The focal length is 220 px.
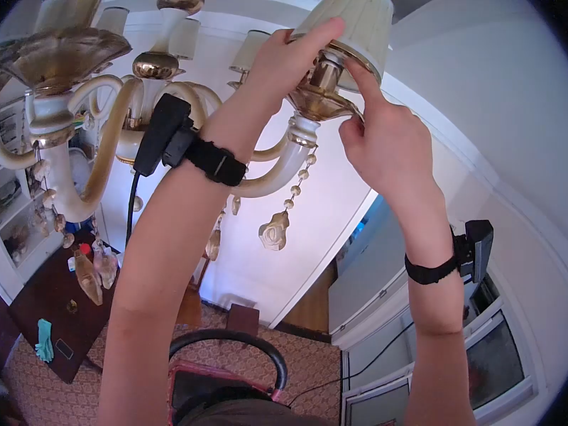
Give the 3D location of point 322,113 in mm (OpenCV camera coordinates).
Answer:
(46, -116, 233)

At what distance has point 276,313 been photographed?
2324mm

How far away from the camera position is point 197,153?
0.165 metres

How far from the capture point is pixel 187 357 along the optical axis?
1.754m

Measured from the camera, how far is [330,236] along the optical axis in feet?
4.982

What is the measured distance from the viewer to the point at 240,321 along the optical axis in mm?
1933

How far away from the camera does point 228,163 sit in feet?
0.585

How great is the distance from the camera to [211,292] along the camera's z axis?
2195 millimetres

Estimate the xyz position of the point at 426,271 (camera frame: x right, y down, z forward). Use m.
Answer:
(0.149, 0.060, 0.188)

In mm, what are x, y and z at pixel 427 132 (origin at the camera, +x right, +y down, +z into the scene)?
(142, -80, 172)

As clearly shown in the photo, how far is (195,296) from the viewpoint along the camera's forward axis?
1.944m

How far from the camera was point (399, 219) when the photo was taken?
18.0 cm
